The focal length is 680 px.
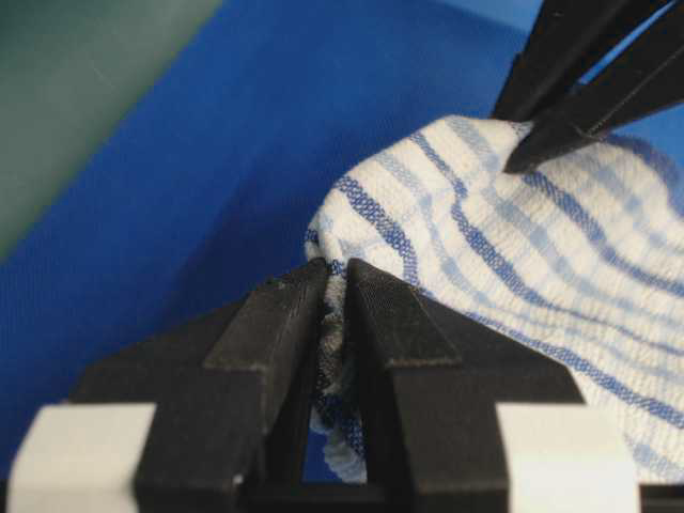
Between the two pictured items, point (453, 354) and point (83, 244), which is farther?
point (83, 244)

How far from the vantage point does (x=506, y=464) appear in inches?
3.42

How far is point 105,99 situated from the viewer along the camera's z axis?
0.815 feet

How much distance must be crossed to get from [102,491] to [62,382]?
14.1 centimetres

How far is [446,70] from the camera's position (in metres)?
0.246

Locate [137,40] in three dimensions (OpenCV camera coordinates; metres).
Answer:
(-0.072, -0.080, 0.254)

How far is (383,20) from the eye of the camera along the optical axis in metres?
0.258

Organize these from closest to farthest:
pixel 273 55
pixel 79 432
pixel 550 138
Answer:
1. pixel 79 432
2. pixel 550 138
3. pixel 273 55

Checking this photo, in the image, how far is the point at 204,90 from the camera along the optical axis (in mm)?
251

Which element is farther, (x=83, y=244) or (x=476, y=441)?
(x=83, y=244)

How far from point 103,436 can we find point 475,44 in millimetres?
211

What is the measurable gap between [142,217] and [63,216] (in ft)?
0.093

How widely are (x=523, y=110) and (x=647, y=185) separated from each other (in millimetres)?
53

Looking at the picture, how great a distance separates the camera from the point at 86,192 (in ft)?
0.776

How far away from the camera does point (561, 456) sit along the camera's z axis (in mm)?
88

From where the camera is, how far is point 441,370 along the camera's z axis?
94mm

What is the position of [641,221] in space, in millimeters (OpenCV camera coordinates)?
(100, -10, 218)

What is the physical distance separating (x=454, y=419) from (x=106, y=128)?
0.650 ft

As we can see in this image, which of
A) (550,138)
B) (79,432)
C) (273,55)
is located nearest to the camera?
(79,432)

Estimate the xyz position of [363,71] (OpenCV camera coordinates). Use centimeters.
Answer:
(1.2, -6.6, 24.8)

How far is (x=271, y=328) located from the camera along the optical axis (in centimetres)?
10.9

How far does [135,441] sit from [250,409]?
1.5cm

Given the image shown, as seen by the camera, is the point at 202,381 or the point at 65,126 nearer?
the point at 202,381
